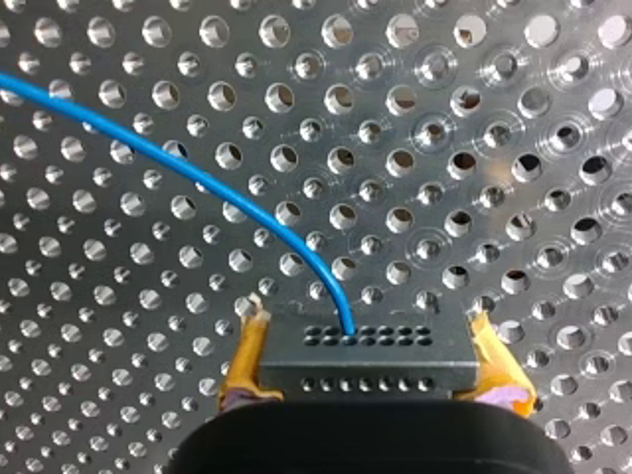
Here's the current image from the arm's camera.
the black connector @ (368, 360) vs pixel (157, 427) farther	pixel (157, 427)
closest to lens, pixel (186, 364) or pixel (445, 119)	pixel (445, 119)
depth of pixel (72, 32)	20.8 cm
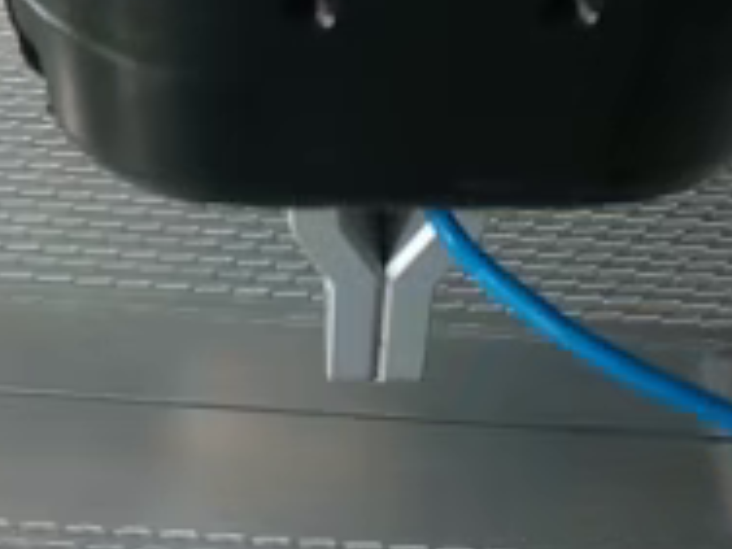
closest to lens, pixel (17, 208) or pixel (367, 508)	pixel (367, 508)
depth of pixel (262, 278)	60.1 cm
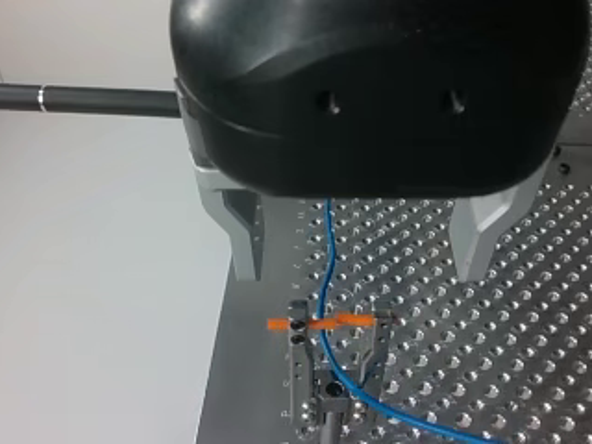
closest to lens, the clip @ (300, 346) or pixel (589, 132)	the clip @ (300, 346)
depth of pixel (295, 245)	43.2 cm
